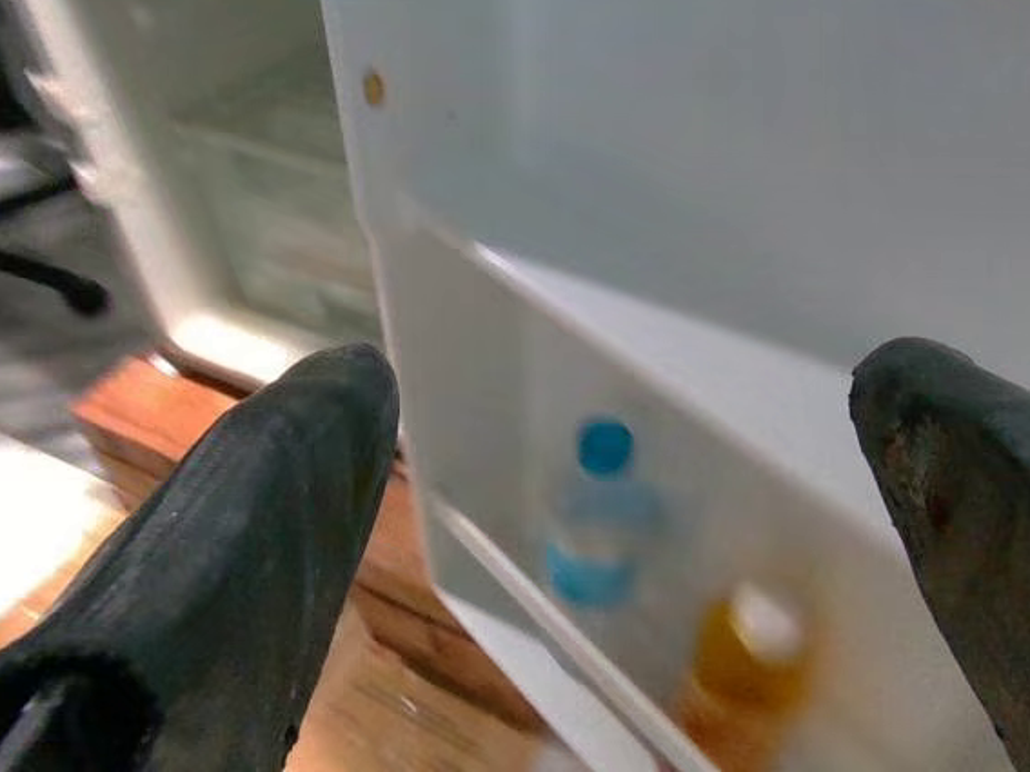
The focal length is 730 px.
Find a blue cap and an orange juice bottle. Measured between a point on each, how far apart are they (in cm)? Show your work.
Blue cap: at (605, 440), depth ≈ 35.9 cm
Orange juice bottle: at (743, 691), depth ≈ 33.0 cm
Difference in the image plane ≈ 12.7 cm
Depth difference = 35.9 - 33.0 = 2.9 cm
Straight-line distance = √(difference in the image plane² + depth difference²) = √(12.7² + 2.9²) = 13.0 cm
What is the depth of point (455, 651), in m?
0.692
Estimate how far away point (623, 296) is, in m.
0.288
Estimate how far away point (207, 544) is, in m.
0.058
